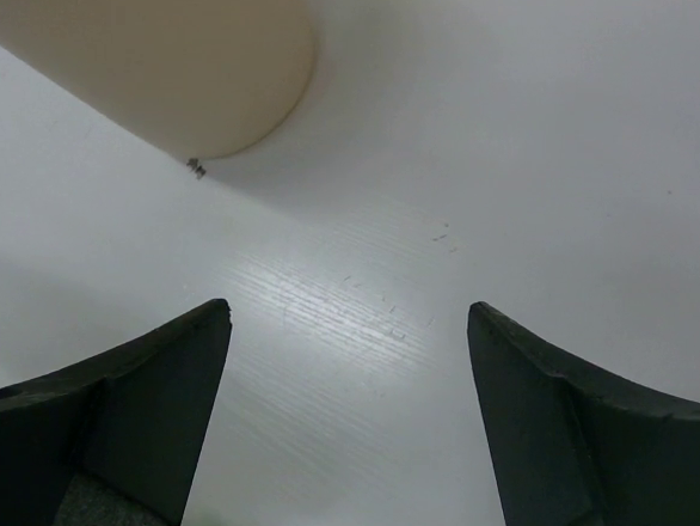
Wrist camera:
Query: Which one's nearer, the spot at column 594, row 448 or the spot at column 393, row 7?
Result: spot at column 594, row 448
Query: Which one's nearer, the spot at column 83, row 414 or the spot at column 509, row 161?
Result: spot at column 83, row 414
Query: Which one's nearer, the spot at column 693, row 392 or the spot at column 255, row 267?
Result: spot at column 693, row 392
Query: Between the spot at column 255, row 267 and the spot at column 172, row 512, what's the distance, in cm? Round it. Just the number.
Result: 31
